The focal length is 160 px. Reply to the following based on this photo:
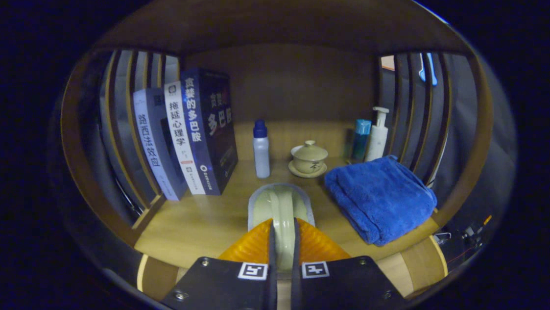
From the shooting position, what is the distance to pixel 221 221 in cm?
23.5

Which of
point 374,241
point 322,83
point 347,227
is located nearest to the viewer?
point 374,241

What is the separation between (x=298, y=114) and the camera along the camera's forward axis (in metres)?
0.391

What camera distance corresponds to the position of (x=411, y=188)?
19.3cm

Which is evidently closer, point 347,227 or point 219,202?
point 347,227

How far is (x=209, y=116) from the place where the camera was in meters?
0.258

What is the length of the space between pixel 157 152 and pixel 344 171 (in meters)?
0.325

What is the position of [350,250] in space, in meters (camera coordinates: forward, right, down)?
(0.164, 0.101, 0.150)

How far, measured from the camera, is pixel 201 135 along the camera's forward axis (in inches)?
9.65

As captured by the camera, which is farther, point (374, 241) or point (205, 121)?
point (205, 121)

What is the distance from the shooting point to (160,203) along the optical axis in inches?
9.92

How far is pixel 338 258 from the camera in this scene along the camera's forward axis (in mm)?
69

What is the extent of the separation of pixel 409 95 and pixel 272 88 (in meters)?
0.322

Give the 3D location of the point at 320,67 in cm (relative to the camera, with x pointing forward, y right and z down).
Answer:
(33.2, 10.7, -24.9)

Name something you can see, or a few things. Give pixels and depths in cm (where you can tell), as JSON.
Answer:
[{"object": "white pump bottle", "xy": [377, 135], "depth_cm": 32.2}, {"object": "folded blue towel", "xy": [379, 198], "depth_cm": 18.4}, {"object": "pale green spoon-shaped dish", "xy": [281, 205]}, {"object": "wooden countertop", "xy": [199, 221], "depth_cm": 23.0}, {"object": "lidded teacup", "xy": [308, 159], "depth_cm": 31.3}, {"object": "small white bottle", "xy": [261, 149], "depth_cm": 32.5}]

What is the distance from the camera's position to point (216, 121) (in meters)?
0.290

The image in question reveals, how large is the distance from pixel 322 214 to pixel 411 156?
24.1 cm

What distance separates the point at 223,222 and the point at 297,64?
413 mm
